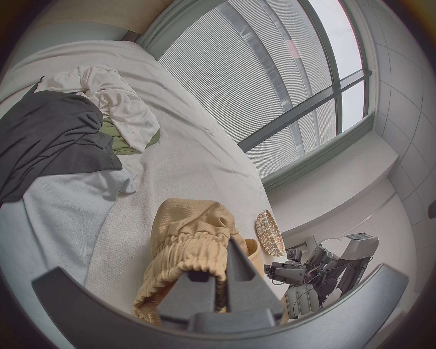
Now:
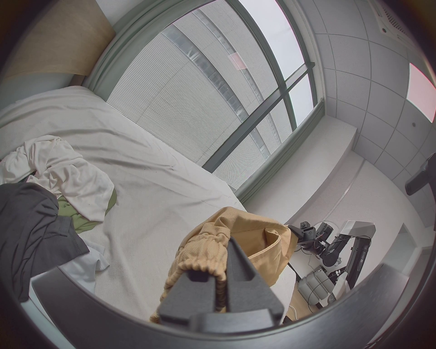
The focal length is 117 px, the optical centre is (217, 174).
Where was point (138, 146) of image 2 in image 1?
[184, 105]
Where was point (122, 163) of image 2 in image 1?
[169, 112]
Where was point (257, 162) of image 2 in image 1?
[292, 155]
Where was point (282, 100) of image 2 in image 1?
[332, 99]
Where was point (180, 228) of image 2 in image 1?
[209, 185]
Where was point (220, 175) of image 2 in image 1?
[251, 158]
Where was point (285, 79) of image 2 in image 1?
[341, 79]
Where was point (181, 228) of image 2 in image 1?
[211, 186]
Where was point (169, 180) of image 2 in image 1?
[208, 142]
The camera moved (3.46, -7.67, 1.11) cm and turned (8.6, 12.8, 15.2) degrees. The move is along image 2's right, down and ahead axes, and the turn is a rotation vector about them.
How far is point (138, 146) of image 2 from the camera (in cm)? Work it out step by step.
Match in image 1: (184, 105)
Lens distortion: too large to triangulate
Estimated depth ≈ 59.8 cm
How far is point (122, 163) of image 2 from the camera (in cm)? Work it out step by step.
Match in image 1: (169, 112)
Lens distortion: too large to triangulate
Estimated depth ≈ 39.8 cm
